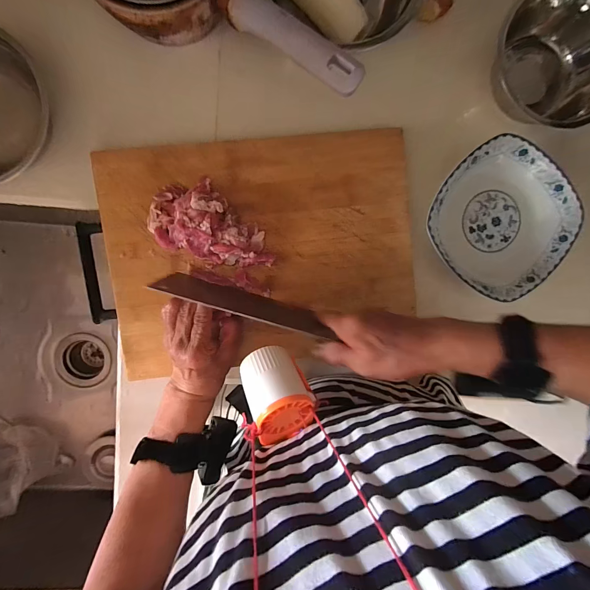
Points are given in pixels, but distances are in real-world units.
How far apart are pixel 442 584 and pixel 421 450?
0.234 feet

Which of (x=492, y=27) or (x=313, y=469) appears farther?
(x=492, y=27)

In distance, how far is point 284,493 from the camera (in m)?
0.211

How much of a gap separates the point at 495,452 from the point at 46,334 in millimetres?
743

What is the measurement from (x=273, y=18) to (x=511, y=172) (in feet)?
1.138

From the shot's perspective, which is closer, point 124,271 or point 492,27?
point 124,271

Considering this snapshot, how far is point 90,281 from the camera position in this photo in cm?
37.1

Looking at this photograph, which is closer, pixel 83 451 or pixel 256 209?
pixel 256 209

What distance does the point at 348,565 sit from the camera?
156 millimetres

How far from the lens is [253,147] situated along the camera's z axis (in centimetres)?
37.4

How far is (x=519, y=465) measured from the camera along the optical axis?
0.172 meters

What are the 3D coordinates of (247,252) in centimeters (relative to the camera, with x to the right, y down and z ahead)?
(-5.8, -5.2, 37.5)

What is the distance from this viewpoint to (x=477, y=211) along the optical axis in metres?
0.419

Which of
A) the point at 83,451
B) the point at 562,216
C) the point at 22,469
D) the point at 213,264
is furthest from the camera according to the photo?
the point at 83,451

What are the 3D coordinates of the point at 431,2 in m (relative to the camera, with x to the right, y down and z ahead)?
(0.170, -0.365, 0.381)

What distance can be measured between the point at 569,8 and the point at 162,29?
466 millimetres

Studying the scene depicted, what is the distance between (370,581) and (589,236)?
57.0 cm

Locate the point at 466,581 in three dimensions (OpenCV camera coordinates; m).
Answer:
(0.074, 0.124, 0.132)

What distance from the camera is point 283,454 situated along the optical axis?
25.7 centimetres

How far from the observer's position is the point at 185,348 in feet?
1.030

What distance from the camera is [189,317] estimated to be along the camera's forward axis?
1.065 feet

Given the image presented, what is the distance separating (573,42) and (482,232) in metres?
0.253

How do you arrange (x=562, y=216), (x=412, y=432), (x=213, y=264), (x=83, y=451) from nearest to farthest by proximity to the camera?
(x=412, y=432) → (x=213, y=264) → (x=562, y=216) → (x=83, y=451)
